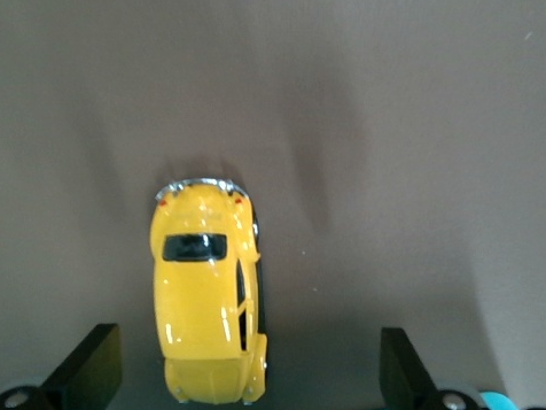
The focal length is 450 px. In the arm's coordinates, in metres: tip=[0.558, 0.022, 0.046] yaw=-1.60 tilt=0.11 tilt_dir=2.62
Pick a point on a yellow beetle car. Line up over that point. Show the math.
Yellow beetle car: pixel (213, 342)
Spot straight below the gripper: (260, 303)
Gap right in the image ≈ -0.017 m
Gap up in the image ≈ -0.006 m
Image right, in the arm's axes = (cos(yaw), sin(yaw)) = (cos(-1.60), sin(-1.60)) = (-0.029, -1.000)
Image up, in the arm's axes = (-sin(yaw), cos(yaw)) = (1.000, -0.029)
Move = gap right * image right + gap up * image up = -0.017 * (-0.029, -1.000) + (-0.006) * (1.000, -0.029) = (-0.006, 0.017) m
Target = tip + move = (0.558, 0.022) + (-0.006, 0.017) = (0.552, 0.039) m
Length of the move = sqrt((-0.006)^2 + 0.017^2) = 0.018 m
Lined up already (within 0.02 m)? 0.018 < 0.02, so yes
